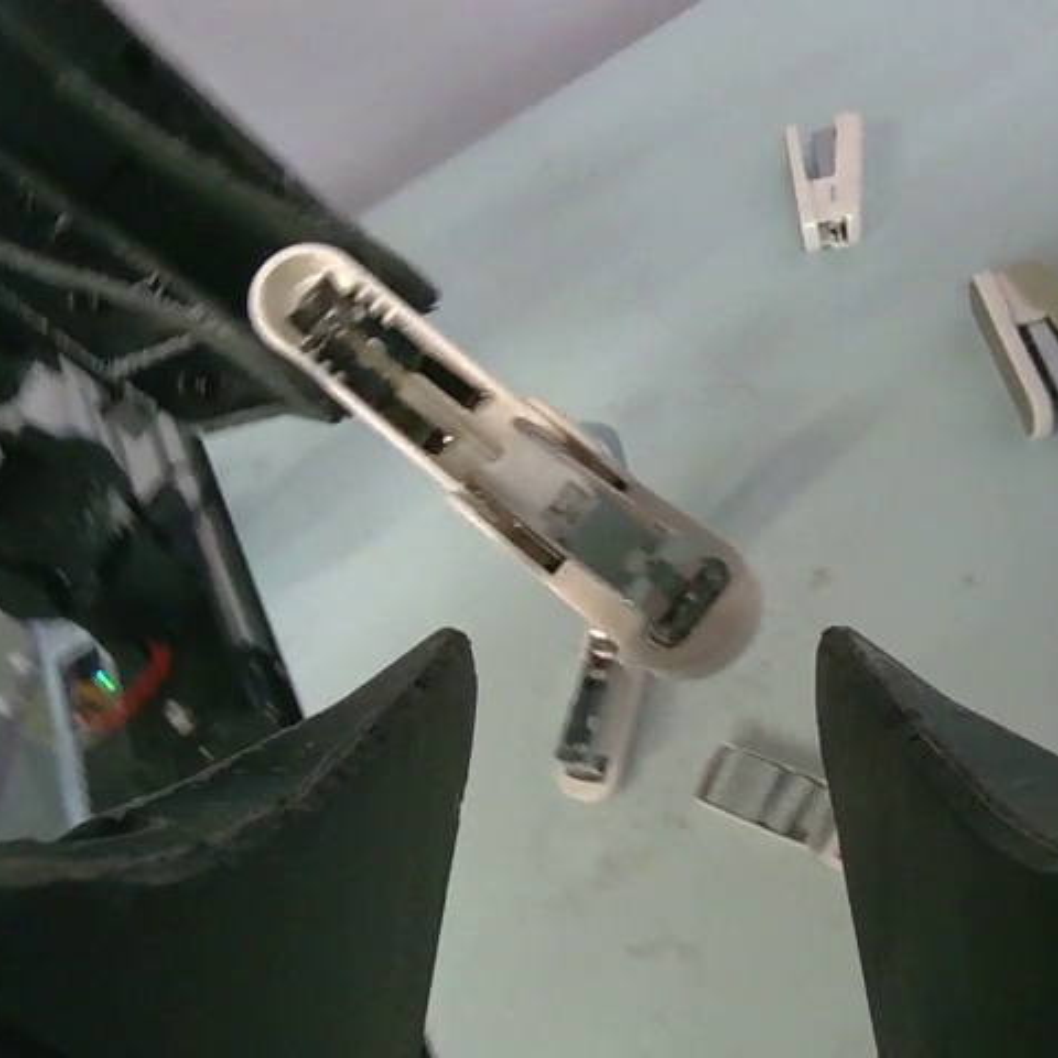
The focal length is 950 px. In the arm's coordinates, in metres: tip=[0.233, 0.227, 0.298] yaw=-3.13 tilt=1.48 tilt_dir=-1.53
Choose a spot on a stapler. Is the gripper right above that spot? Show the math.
Stapler: pixel (508, 452)
Going straight down, the gripper lands at: (667, 685)
Offset right in the image: about -0.025 m
Offset up in the image: about 0.044 m
Image right, in the arm's axes = (cos(yaw), sin(yaw)) = (cos(-3.13), sin(-3.13)) = (-1.000, -0.012)
Image up, in the arm's axes = (-sin(yaw), cos(yaw)) = (0.012, -1.000)
Move = offset right * image right + offset up * image up = -0.025 * (-1.000, -0.012) + 0.044 * (0.012, -1.000) = (0.026, -0.044) m
New position = tip + move = (0.233, 0.227) + (0.026, -0.044) = (0.259, 0.183) m
Length of the move = sqrt(0.026^2 + (-0.044)^2) = 0.051 m
Lined up (within 0.02 m)? 0.051 >= 0.02, so no
